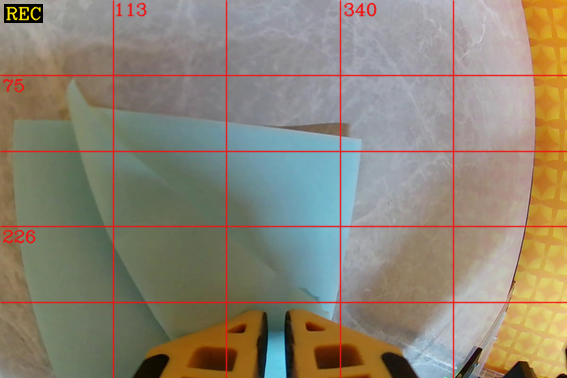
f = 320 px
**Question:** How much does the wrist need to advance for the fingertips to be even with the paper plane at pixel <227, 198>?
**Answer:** 0.3 inches

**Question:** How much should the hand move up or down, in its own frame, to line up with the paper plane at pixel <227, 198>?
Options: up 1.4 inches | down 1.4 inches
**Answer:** up 1.4 inches

